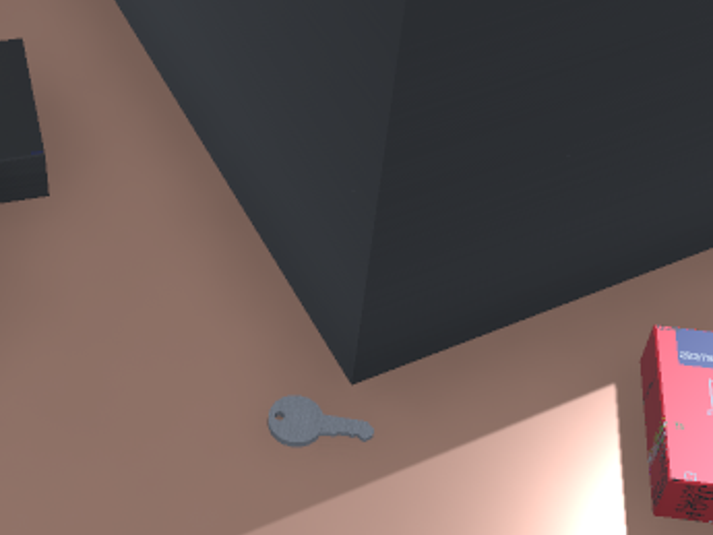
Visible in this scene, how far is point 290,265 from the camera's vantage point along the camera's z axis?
584 millimetres

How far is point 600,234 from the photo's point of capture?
571mm

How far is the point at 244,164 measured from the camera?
23.45 inches

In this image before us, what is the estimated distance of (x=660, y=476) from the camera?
1.747 ft

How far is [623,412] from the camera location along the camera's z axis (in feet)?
1.86

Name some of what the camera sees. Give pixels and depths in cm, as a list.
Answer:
- key [311,422]: 54.7 cm
